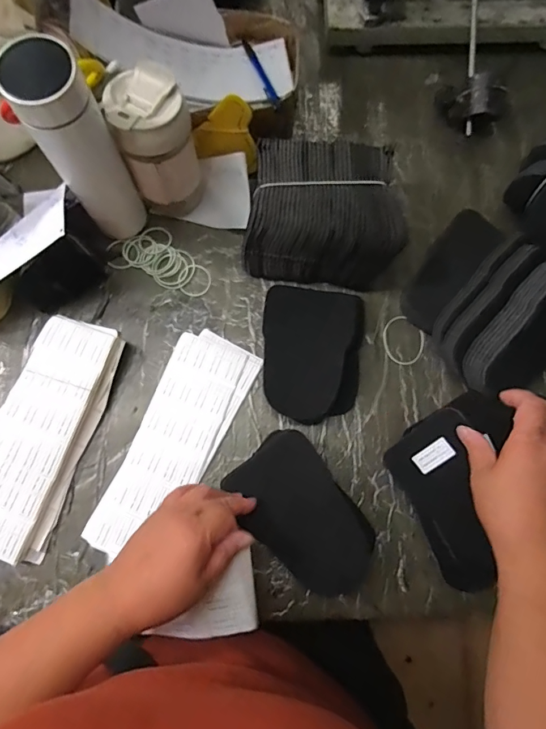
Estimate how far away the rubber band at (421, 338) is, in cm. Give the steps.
Edge pixels: (402, 315), (402, 366)
Physical span ≈ 6.1 cm
Span in pixels = 366 − 315 = 51 px
Focal length ≈ 440 px
Distance from the camera = focal length × physical span / span in pixels = 440 × 6.1 / 51 = 52.6 cm
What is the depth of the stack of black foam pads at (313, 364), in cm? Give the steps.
Edge pixels: (311, 288), (311, 425)
Physical span ≈ 15.5 cm
Span in pixels = 425 − 288 = 137 px
Distance from the camera = focal length × physical span / span in pixels = 440 × 15.5 / 137 = 49.8 cm
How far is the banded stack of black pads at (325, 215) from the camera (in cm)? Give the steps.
Edge pixels: (246, 228), (408, 228)
Physical span ≈ 18.7 cm
Span in pixels = 408 − 246 = 162 px
Distance from the camera = focal length × physical span / span in pixels = 440 × 18.7 / 162 = 50.8 cm
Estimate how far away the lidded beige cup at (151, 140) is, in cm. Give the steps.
Edge pixels: (125, 71), (190, 212)
Physical span ≈ 17.6 cm
Span in pixels = √((190 − 125)² + (212 − 71)²) = 155 px
Distance from the camera = focal length × physical span / span in pixels = 440 × 17.6 / 155 = 50.0 cm
